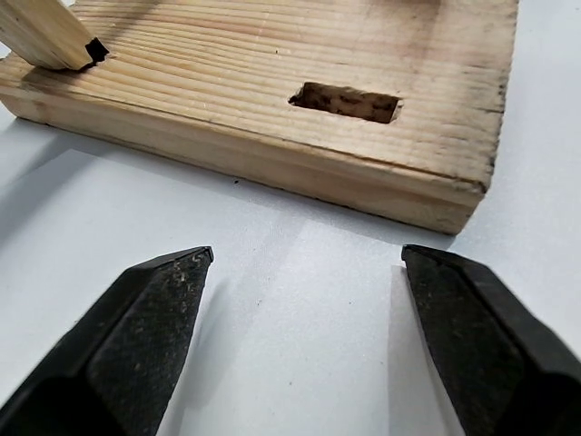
Out of the surface at 225,222 and the surface at 337,168, which one is the farther away? Format: JSON
Answer: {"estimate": "surface at 225,222"}
What distance is the surface at 92,41 from the camera at, in inches? Format: JSON
Answer: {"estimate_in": 5.7}
What is the true 3D distance from the surface at 337,190 to the surface at 225,222, in inches? Format: JSON
Answer: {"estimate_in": 2.1}
